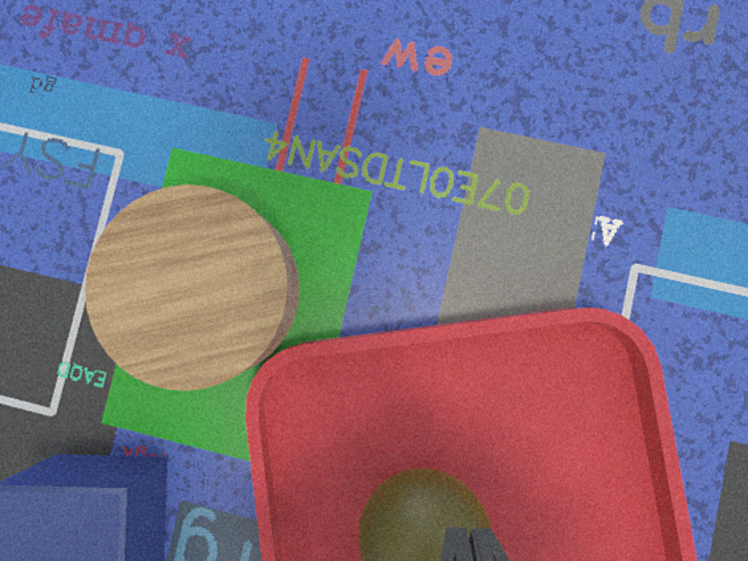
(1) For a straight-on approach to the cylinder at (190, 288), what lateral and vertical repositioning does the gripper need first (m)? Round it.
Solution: 0.07 metres to the left, 0.01 metres up
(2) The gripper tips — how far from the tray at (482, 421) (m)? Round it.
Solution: 0.09 metres
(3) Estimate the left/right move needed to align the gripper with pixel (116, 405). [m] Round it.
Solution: 0.10 metres to the left
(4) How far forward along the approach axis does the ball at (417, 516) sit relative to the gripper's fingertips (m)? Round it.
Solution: 0.04 metres
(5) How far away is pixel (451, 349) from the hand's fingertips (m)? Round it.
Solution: 0.09 metres
